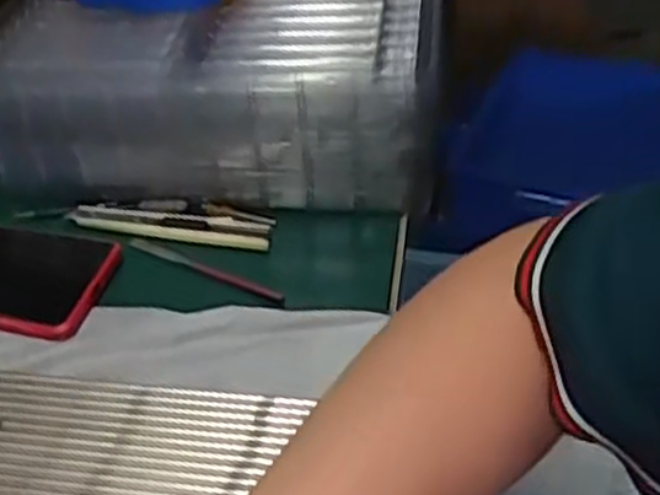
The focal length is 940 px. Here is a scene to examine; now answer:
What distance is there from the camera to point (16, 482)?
0.41 m

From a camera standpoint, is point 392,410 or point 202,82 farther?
point 202,82

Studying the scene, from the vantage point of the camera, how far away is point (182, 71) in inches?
20.41

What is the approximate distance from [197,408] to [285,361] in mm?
57

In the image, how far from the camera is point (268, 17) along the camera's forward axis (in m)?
0.56

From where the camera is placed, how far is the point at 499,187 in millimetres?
1278

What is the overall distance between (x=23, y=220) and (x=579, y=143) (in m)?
0.95

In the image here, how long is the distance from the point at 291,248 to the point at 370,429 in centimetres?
22.0

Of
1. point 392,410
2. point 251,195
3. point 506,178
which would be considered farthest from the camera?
point 506,178

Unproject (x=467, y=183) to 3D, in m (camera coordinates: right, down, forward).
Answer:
(0.179, -0.084, 1.253)

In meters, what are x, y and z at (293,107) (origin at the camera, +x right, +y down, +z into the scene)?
(-0.020, -0.077, 0.515)

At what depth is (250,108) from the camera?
0.51 metres

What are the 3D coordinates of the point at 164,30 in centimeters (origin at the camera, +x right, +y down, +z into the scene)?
(-9.7, -12.8, 54.0)

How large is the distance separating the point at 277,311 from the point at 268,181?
10.4 centimetres

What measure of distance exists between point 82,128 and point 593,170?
0.96 m

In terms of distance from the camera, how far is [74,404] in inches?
17.50

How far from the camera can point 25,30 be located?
558mm

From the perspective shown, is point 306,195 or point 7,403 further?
point 306,195

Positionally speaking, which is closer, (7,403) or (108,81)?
(7,403)

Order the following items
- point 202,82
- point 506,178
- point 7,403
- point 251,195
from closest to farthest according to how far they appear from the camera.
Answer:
1. point 7,403
2. point 202,82
3. point 251,195
4. point 506,178

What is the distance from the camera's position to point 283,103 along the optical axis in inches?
20.21

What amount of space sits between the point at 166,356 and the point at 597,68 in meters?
0.95

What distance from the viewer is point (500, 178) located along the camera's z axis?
1271mm
